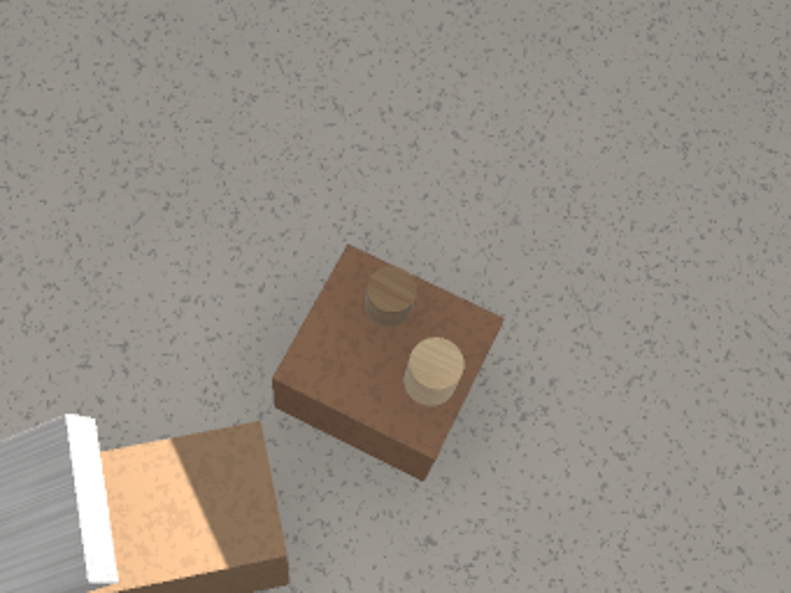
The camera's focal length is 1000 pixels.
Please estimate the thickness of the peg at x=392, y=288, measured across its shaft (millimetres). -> 20 mm
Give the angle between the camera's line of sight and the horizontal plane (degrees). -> 66°
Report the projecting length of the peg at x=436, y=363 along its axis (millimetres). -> 22 mm
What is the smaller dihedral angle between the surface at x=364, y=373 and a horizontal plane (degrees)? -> 0°
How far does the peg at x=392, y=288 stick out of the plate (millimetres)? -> 16 mm
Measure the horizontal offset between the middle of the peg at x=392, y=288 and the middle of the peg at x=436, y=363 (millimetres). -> 37 mm
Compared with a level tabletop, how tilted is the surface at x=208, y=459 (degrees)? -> 0°
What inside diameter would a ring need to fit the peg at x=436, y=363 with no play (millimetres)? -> 21 mm
